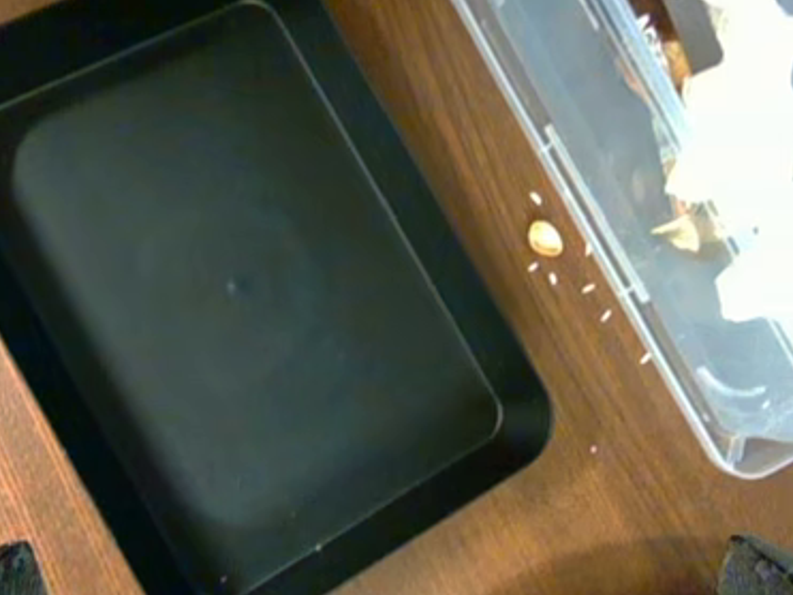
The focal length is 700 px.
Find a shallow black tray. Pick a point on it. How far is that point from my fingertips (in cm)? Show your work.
Where the fingertips would meet: at (380, 576), depth: about 9.5 cm
Shallow black tray: at (287, 386), depth: about 32.9 cm
Ahead = object depth - fingertip depth = 32.9 - 9.5 = 23.4 cm
Right of the fingertips: about -4.6 cm
Down from the fingertips: about -0.7 cm
Total distance = sqrt(ahead^2 + right^2 + down^2) = sqrt(23.4^2 + (-4.6)^2 + (-0.7)^2) = 23.9 cm
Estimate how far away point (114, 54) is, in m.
0.33
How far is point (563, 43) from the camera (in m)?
0.37
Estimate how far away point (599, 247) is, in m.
0.37
